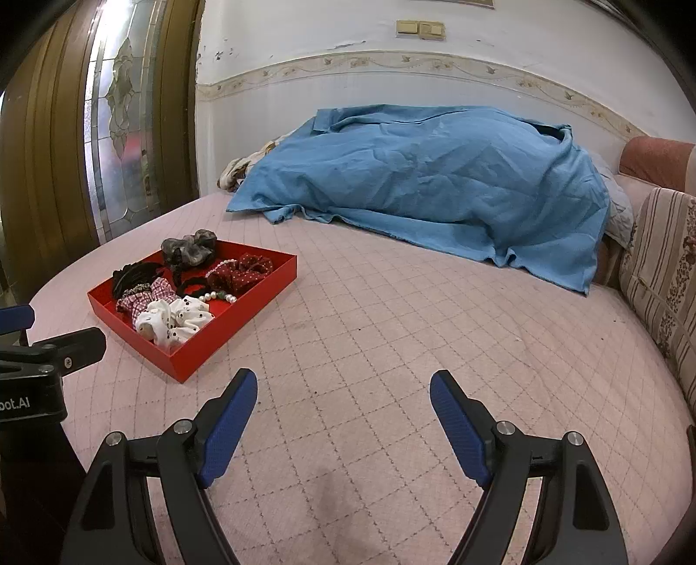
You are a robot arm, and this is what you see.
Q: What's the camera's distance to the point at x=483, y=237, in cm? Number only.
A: 52.4
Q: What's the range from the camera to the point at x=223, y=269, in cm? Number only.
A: 31.7
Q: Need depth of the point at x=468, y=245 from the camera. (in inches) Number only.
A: 20.5
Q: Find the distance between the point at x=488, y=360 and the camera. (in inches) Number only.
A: 10.2
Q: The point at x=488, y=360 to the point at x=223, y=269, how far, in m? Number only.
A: 0.335
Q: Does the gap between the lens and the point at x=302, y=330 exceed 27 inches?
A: no
